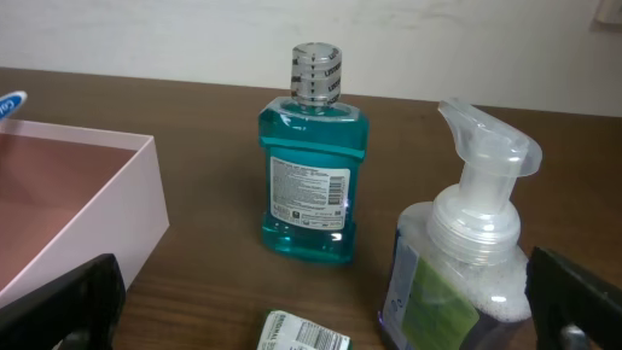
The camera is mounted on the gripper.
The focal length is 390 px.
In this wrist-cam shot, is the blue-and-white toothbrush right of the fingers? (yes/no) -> no
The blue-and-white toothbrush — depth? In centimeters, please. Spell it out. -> twenty-eight centimetres
